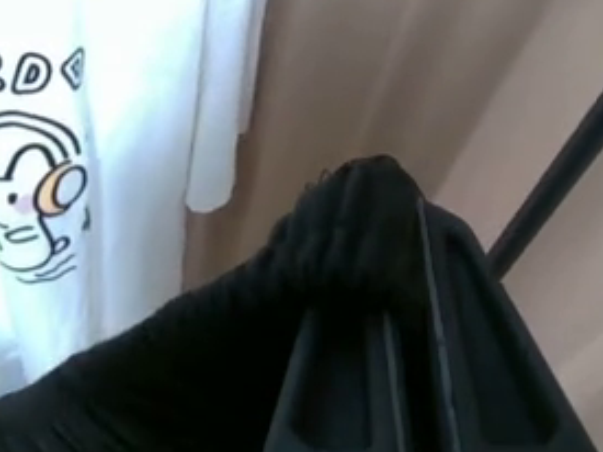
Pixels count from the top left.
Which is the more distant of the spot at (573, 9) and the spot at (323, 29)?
The spot at (323, 29)
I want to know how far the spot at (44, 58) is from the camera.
21.3in
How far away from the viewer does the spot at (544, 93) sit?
23.4in
